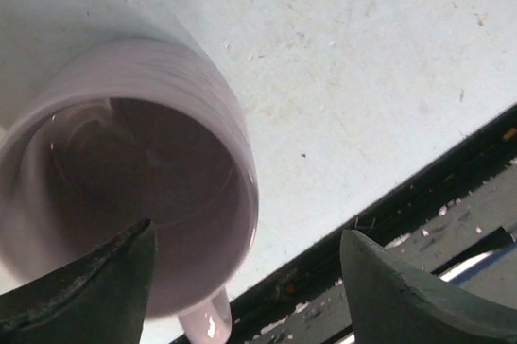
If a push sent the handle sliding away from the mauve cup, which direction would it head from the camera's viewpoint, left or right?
right
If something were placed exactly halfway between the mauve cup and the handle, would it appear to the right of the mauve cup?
yes
